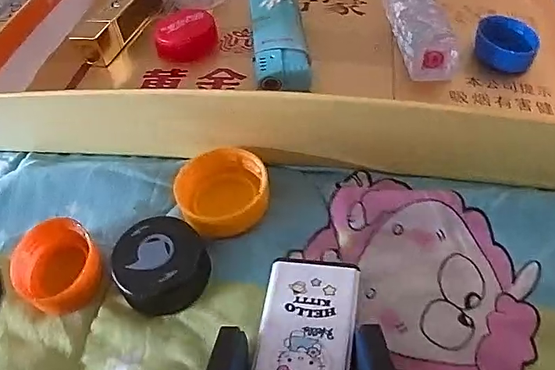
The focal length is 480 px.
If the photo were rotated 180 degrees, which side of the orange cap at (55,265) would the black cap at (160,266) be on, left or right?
left
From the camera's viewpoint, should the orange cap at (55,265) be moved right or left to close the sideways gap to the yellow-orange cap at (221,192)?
right
